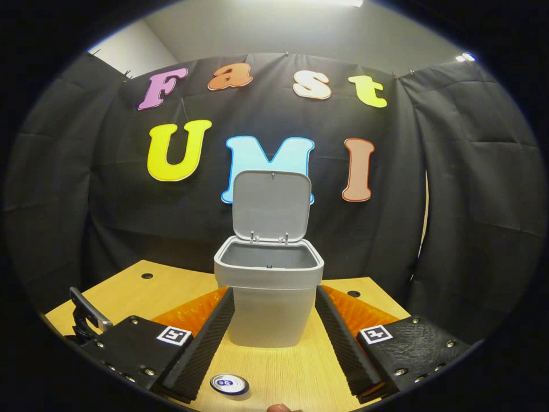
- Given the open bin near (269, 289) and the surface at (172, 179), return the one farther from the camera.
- the surface at (172, 179)
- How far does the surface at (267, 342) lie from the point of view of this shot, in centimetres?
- 31.1 cm
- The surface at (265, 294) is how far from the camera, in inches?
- 11.2 in
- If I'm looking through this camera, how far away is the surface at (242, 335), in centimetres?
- 30.8 cm
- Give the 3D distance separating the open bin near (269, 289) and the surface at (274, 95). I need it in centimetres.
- 80.6 cm
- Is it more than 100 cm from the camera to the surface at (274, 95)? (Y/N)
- N
